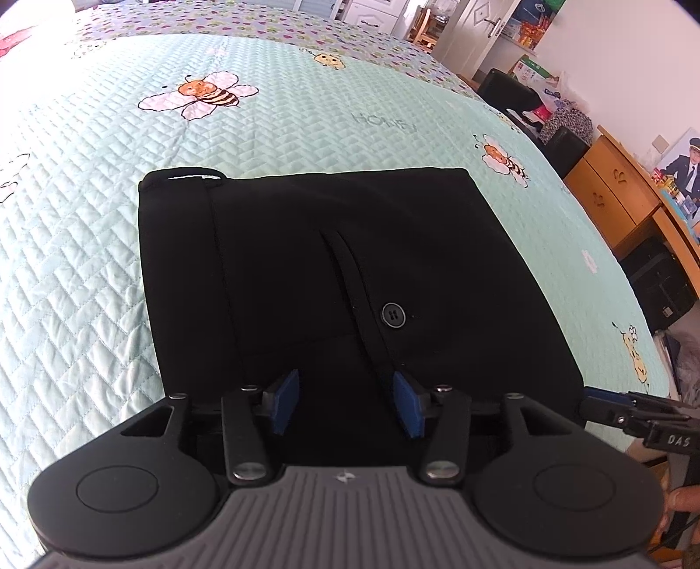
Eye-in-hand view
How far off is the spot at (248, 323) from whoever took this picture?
135 millimeters
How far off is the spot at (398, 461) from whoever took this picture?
133 millimeters
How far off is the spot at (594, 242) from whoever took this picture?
543 millimeters
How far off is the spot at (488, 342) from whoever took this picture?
189 millimeters
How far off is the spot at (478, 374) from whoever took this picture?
173 millimeters
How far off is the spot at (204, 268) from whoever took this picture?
133 millimeters
